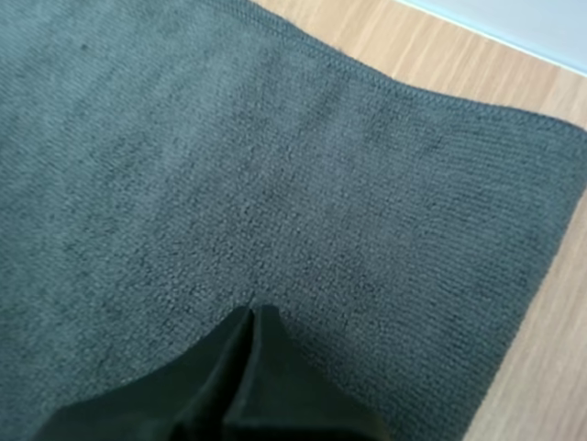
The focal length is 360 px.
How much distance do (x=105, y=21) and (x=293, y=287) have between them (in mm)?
156

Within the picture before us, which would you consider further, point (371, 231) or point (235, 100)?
point (235, 100)

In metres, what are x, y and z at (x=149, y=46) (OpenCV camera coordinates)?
(-0.069, -0.082, 0.163)

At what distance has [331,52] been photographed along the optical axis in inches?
5.97

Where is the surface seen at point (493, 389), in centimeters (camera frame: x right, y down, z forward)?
(6.5, 5.5, 11.7)

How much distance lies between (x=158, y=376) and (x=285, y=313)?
0.059 m

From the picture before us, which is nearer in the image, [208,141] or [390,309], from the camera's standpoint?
[390,309]

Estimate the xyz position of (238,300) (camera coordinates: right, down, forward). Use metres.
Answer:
(-0.021, 0.027, 0.125)

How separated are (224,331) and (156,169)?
0.078 metres

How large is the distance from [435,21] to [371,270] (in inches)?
4.28

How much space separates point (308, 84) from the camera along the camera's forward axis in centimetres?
14.9

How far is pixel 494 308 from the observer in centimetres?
11.9

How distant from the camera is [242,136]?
0.143 m

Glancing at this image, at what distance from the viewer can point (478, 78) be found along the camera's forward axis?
0.141m

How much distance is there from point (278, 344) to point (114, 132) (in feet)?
0.381

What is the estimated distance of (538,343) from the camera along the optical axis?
0.385ft

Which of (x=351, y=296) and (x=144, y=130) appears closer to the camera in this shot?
(x=351, y=296)

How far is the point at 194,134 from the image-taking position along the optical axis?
144 millimetres

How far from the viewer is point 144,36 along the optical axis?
165 mm

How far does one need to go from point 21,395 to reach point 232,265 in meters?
0.086

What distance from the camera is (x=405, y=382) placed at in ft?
0.377
